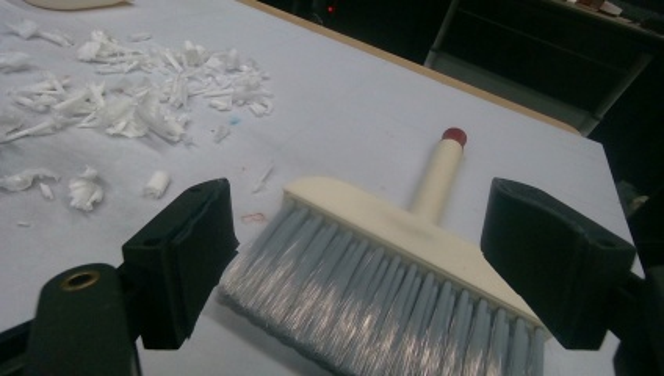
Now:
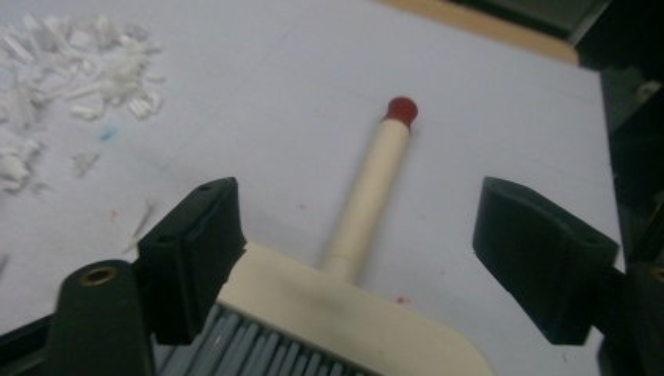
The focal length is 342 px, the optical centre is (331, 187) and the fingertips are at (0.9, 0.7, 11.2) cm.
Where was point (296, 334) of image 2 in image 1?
[399, 246]
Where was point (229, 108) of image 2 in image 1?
[322, 120]
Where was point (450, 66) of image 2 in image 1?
[486, 120]
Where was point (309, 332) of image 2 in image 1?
[409, 247]
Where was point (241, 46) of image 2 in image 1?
[327, 85]
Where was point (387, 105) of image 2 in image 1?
[442, 134]
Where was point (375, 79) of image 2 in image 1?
[429, 118]
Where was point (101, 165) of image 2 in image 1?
[232, 138]
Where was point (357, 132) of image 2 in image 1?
[420, 148]
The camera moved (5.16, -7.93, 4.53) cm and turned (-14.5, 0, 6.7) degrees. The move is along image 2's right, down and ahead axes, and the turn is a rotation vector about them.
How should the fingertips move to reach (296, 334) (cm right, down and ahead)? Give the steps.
Match in image 1: (399, 246)
Lens distortion: small
With the camera's turn undone = (399, 246) rotated by (14.5, 0, -6.7) degrees = (400, 151)
Disparity in y = 151 - 334 = -183 px
Pixels from centre = 151 - 187 = -36 px
Depth = (focal length · move down - pixels from centre · move ahead) / disparity = (342 · (-7.93) - (-36) · 4.53) / (-183) = (-2712.06 - (-163.08)) / (-183) = -2548.98 / (-183) = 13.9 cm
Right of the camera = (x - centre x) · depth / focal length = (296 - 331) · 13.9 / 342 = -1.4 cm
Down from the camera = (y - centre y) · depth / focal length = (334 - 187) · 13.9 / 342 = 6.0 cm
Offset = (right, down, depth) - fingertips = (-1.4, 6.0, 13.9) - (0.9, 0.7, 11.2) = (-2.3, 5.3, 2.7) cm
Would the fingertips close on that exact spot? no
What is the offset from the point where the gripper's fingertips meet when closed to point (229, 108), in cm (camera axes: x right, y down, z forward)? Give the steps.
Match in image 1: (322, 120)
Lens distortion: small
With the camera's turn undone = (322, 120) rotated by (14.5, 0, -6.7) degrees = (307, 25)
Disparity in y = 25 - 108 = -83 px
Pixels from centre = 25 - 187 = -162 px
Depth = (focal length · move down - pixels from centre · move ahead) / disparity = (342 · (-7.93) - (-162) · 4.53) / (-83) = (-2712.06 - (-733.86)) / (-83) = -1978.2 / (-83) = 23.8 cm
Right of the camera = (x - centre x) · depth / focal length = (229 - 331) · 23.8 / 342 = -7.1 cm
Down from the camera = (y - centre y) · depth / focal length = (108 - 187) · 23.8 / 342 = -5.5 cm
Offset = (right, down, depth) - fingertips = (-7.1, -5.5, 23.8) - (0.9, 0.7, 11.2) = (-8.0, -6.2, 12.6) cm
Would the fingertips close on that exact spot? no
